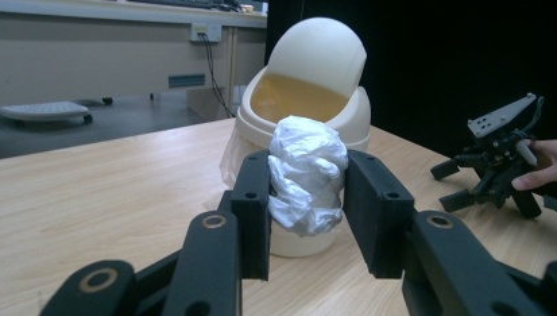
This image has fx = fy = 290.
<question>For the log: distance between pixel x=395, y=87 and the crumpled white wad located at x=305, y=173? Use cm.</question>
<answer>Just about 114.4 cm.</answer>
